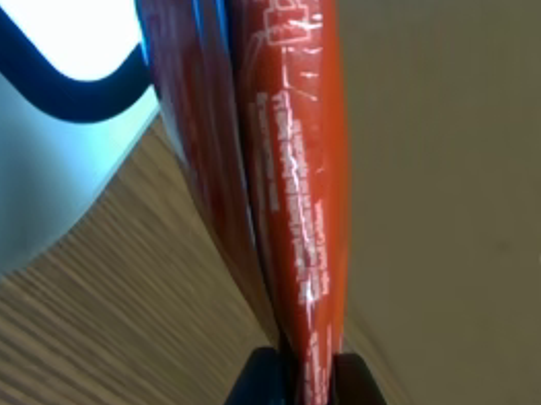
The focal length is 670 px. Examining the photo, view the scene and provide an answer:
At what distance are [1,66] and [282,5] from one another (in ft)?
0.135

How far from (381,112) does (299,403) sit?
0.207 metres

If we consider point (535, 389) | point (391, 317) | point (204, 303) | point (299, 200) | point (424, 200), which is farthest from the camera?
point (535, 389)

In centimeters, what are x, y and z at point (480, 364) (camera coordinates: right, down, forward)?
(13.5, 10.3, 42.8)

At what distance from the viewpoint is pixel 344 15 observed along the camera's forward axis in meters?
0.241

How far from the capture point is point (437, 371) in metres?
0.442

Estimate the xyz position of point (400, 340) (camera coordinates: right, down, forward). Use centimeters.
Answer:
(8.1, 8.5, 41.8)

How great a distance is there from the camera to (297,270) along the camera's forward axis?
8.0 centimetres

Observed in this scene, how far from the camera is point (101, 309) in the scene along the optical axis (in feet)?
0.645

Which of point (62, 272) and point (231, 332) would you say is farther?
point (231, 332)

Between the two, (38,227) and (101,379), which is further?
(101,379)

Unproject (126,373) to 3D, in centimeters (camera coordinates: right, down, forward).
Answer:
(-4.2, 5.0, 20.4)

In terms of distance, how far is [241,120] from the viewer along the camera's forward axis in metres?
0.077

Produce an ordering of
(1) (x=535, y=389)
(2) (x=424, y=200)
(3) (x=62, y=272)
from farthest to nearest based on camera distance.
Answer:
(1) (x=535, y=389) > (2) (x=424, y=200) > (3) (x=62, y=272)

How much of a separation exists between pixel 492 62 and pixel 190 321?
0.478ft

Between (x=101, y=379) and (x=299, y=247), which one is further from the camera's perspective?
(x=101, y=379)

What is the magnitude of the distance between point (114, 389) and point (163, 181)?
68 mm

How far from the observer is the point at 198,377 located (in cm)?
23.6

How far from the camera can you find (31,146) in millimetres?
98

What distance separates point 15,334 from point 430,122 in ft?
0.586

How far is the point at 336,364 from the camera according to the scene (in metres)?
0.087

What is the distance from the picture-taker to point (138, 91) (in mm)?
110

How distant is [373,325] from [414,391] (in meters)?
0.092
